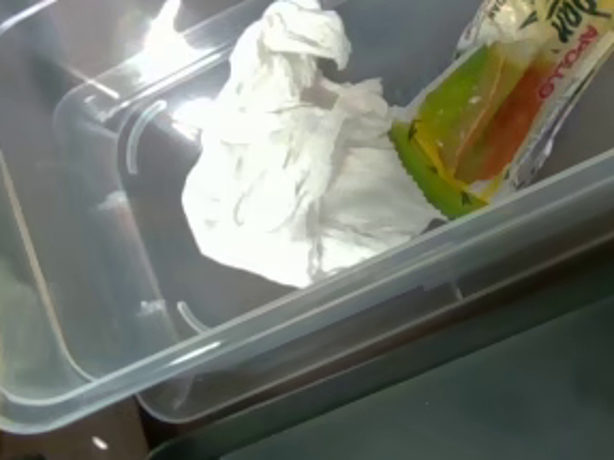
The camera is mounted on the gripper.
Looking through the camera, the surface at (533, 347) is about 0.231 metres away.
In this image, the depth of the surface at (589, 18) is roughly 0.229 metres.
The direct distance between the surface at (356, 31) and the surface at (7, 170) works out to 0.134 metres.
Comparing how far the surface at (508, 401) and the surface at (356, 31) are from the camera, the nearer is the surface at (508, 401).
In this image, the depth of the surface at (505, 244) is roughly 0.227 metres.
